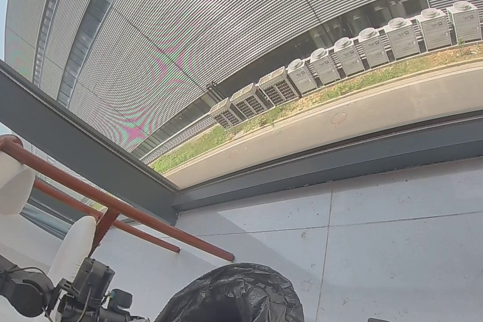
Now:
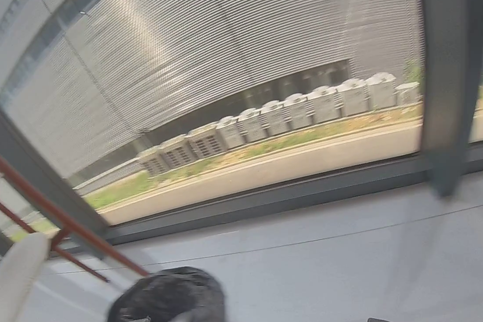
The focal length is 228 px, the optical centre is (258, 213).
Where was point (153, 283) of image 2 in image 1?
[212, 282]
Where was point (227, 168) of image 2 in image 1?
[301, 114]
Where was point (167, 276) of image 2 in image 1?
[229, 275]
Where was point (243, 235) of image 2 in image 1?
[331, 200]
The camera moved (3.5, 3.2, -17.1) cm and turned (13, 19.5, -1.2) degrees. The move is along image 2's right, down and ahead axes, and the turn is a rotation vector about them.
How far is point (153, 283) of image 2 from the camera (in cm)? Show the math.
In image 1: (212, 282)
Lens distortion: too large to triangulate
Depth ≈ 44.6 cm
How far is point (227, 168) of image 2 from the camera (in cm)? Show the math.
In image 1: (301, 114)
Lens distortion: too large to triangulate
Depth ≈ 76.7 cm
